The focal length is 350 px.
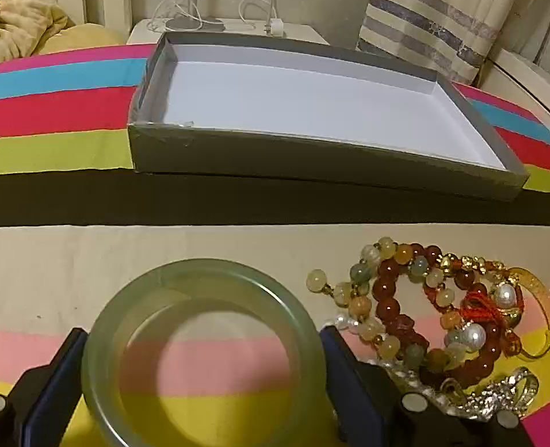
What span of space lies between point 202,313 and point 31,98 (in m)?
0.246

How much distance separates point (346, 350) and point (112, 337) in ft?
0.237

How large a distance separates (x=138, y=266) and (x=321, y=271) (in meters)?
0.084

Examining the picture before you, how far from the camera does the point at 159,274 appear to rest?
11.4 cm

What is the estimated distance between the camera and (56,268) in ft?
0.469

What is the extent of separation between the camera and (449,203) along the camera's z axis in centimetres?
23.2

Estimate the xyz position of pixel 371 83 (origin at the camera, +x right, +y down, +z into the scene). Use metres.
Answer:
(0.105, -0.144, 0.341)

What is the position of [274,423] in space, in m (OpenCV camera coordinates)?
(0.003, 0.075, 0.120)

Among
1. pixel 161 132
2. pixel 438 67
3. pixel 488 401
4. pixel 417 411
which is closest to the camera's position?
pixel 417 411

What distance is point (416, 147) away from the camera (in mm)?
272

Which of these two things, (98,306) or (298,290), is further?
(298,290)

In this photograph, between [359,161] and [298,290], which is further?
[359,161]

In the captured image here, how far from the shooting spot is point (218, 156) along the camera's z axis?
19.2 cm

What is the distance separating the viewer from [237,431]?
0.115 meters

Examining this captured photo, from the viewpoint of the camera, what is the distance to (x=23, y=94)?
24.2 centimetres

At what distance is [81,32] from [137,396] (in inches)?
35.66

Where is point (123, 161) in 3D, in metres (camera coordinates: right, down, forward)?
(-0.091, -0.039, 0.200)

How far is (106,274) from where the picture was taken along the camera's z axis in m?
0.148

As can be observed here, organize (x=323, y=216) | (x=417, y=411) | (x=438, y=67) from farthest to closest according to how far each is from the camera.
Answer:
(x=438, y=67) → (x=323, y=216) → (x=417, y=411)

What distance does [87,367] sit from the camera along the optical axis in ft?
0.293

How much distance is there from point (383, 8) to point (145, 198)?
2.600ft
